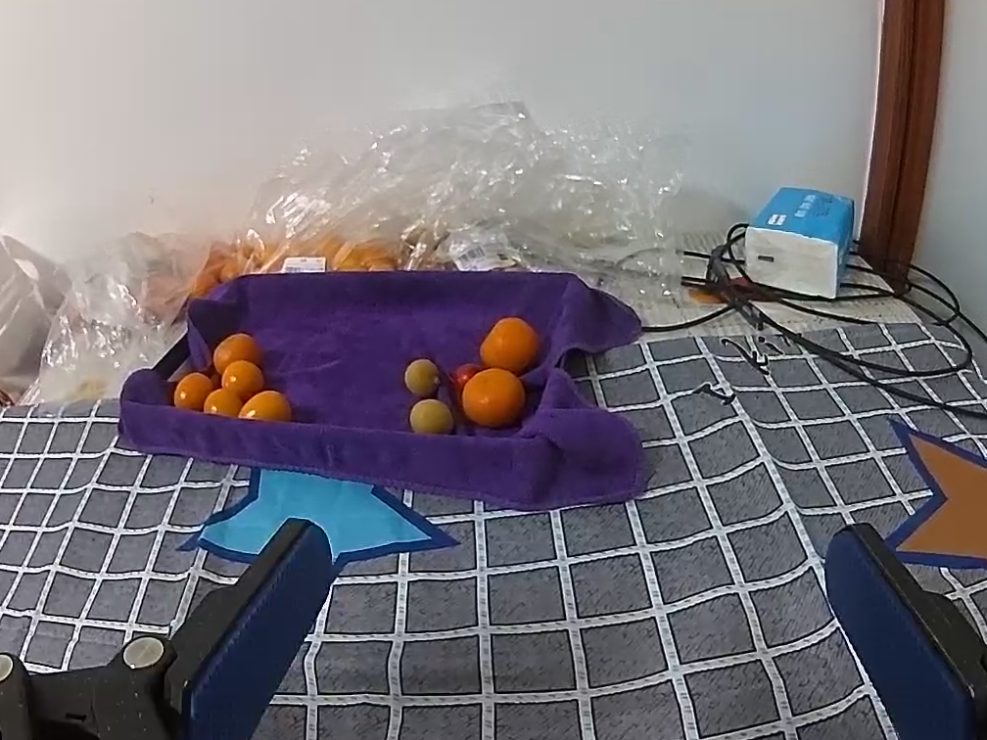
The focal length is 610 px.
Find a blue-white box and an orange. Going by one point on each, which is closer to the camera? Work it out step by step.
Blue-white box: pixel (798, 238), depth ≈ 51.2 cm
Orange: pixel (493, 397), depth ≈ 37.8 cm
Compare the depths: 37.8 < 51.2
Closer: orange
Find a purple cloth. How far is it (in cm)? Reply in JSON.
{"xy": [341, 336], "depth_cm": 48.5}
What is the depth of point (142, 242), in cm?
50.0
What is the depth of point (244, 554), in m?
0.300
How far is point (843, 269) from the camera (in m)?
0.532
